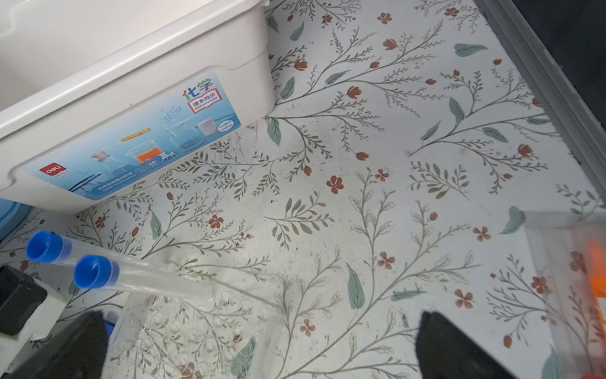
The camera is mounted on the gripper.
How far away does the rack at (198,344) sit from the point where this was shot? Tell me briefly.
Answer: Roughly 29.7 centimetres from the viewpoint.
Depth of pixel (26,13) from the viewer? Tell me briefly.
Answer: Around 30.9 centimetres.
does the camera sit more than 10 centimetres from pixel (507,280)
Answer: yes
